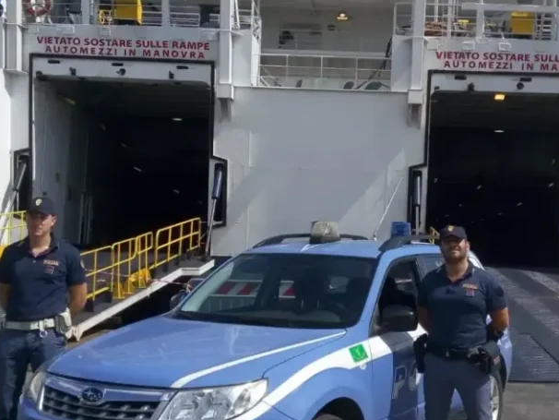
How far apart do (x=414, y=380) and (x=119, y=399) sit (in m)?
2.12

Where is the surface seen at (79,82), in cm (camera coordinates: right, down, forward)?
(-498, -318, 2000)

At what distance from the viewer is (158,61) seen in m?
17.7

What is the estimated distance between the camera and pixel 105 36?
58.3 feet

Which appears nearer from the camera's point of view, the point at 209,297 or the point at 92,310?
the point at 209,297

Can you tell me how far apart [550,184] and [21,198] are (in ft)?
57.9

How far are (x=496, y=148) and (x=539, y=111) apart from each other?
18.7 feet

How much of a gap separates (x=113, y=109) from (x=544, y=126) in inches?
509

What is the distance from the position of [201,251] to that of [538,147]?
45.1 feet

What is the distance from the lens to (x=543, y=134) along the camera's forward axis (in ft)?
84.4

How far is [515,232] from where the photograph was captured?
30522 mm

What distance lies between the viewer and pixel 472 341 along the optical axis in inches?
187

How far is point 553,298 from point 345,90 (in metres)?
6.53

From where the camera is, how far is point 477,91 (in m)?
17.4

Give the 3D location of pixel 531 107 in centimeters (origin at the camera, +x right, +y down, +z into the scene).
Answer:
(664, -269, 2076)

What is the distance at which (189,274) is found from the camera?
48.4 ft

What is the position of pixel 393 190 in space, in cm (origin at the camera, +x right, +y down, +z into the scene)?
(252, -43, 1754)

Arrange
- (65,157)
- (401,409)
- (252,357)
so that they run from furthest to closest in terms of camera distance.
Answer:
1. (65,157)
2. (401,409)
3. (252,357)

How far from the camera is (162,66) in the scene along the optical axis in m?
17.7

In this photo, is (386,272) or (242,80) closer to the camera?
(386,272)

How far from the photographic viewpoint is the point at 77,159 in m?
22.0

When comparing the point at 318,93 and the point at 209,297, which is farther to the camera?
the point at 318,93

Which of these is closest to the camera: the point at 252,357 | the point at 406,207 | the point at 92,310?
the point at 252,357
